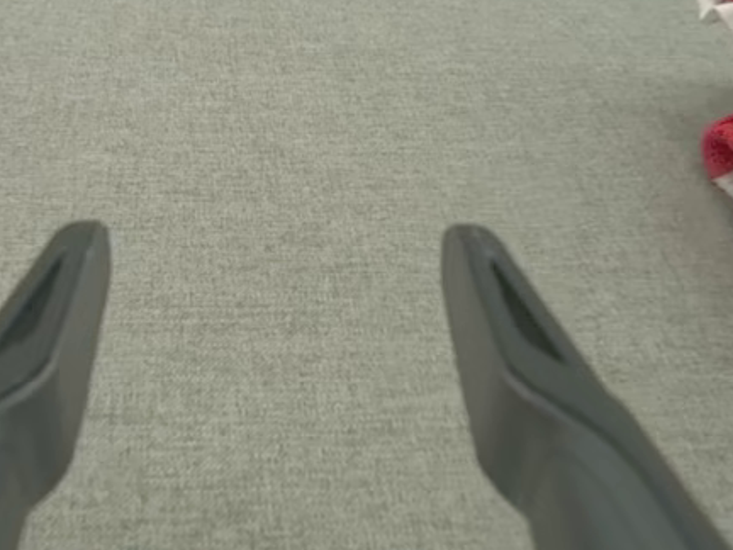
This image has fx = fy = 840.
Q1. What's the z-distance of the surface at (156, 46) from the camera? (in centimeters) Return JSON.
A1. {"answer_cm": 26.3}

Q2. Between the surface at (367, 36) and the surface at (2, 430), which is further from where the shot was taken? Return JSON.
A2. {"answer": "surface at (367, 36)"}

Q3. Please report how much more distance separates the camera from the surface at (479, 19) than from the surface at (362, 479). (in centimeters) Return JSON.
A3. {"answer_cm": 13.8}

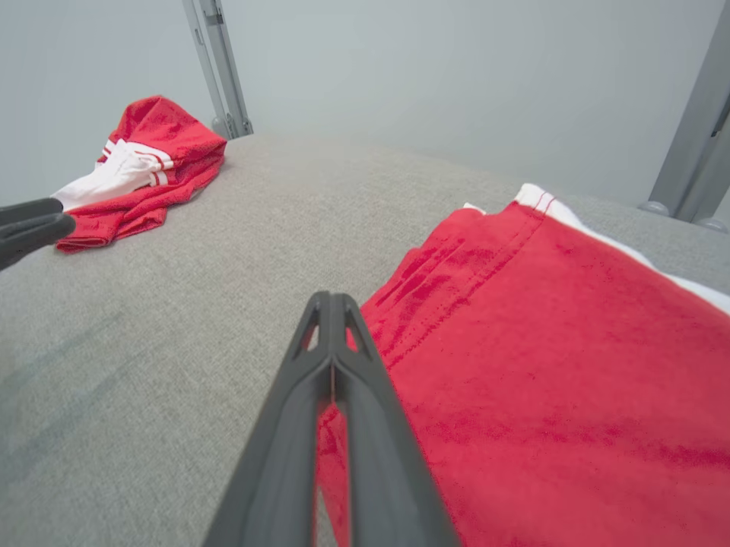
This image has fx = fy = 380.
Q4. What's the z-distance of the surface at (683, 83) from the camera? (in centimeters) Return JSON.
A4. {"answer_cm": 46.0}

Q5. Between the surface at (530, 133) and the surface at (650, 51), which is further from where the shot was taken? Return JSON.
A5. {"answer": "surface at (530, 133)"}

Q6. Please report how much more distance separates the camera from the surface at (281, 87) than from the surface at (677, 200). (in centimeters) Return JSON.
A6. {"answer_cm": 36.4}

